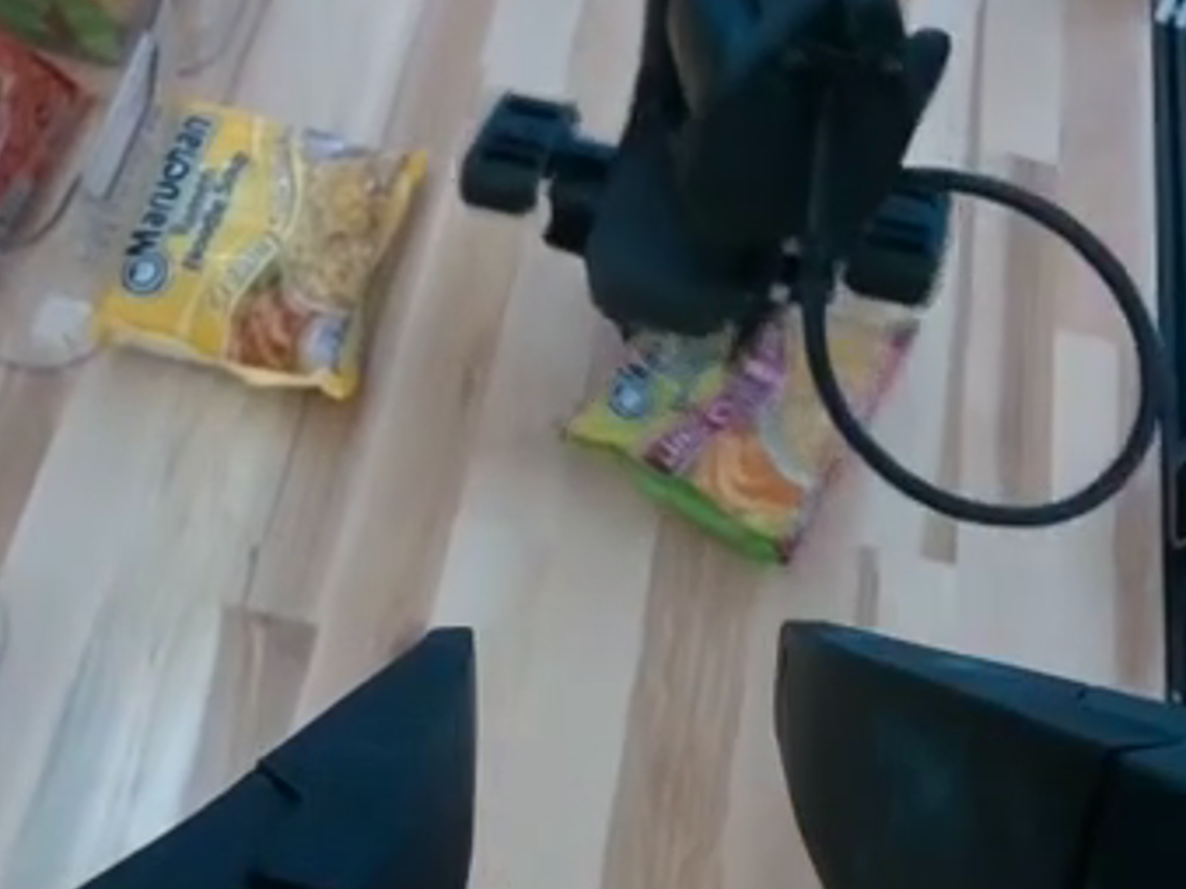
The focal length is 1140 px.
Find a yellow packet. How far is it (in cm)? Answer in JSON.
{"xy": [267, 215], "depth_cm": 48.8}
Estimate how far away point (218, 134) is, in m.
0.508
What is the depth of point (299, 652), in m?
0.460
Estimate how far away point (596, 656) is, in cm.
47.4
